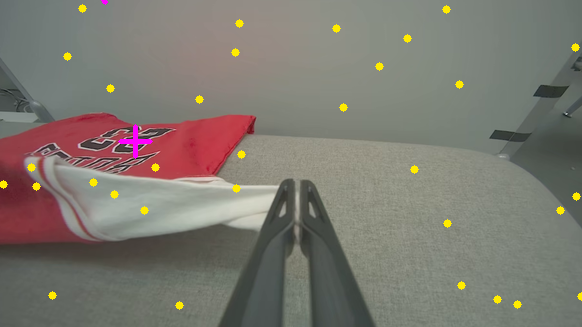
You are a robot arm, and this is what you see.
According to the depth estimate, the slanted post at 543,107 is 38.8 centimeters from the camera.
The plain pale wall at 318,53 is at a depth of 40.3 centimeters.
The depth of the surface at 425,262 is 18.9 centimeters.
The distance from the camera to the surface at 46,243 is 19.1 centimeters.
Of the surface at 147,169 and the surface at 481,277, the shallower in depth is the surface at 481,277.
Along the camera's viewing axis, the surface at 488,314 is 16.2 centimeters out.
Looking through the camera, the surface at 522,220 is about 22.4 centimeters away.
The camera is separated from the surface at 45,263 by 17.8 centimeters.
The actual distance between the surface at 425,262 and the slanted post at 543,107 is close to 41.9 centimeters.
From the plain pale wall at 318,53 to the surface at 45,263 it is 42.6 centimeters.
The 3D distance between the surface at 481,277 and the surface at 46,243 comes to 35.7 centimeters.
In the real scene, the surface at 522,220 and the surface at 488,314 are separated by 11.8 centimeters, point to point.
